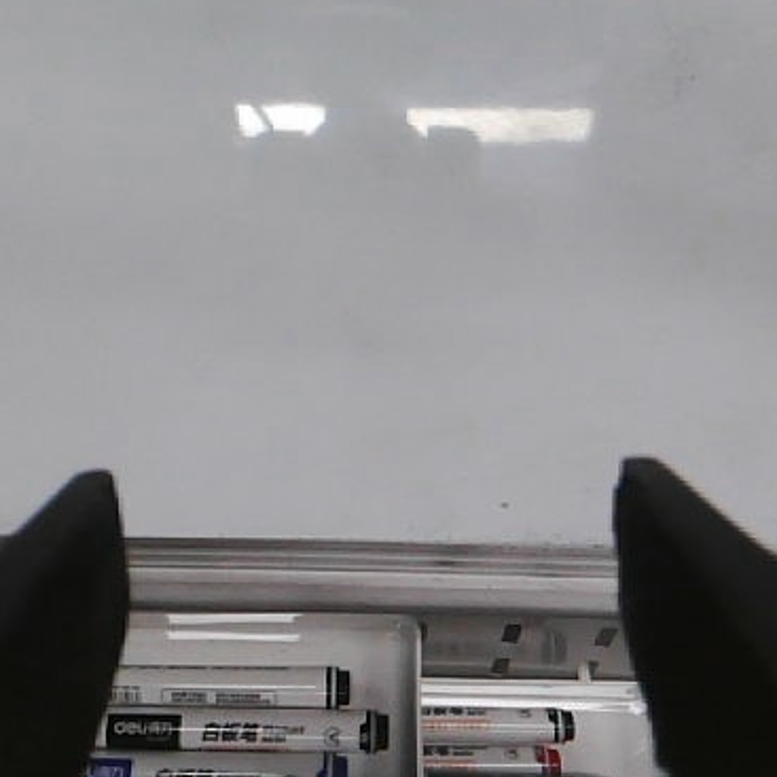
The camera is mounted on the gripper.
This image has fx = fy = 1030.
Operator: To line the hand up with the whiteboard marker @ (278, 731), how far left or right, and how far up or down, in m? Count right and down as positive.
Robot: [-0.035, 0.243]
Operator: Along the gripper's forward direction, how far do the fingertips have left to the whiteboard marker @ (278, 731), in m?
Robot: 0.215
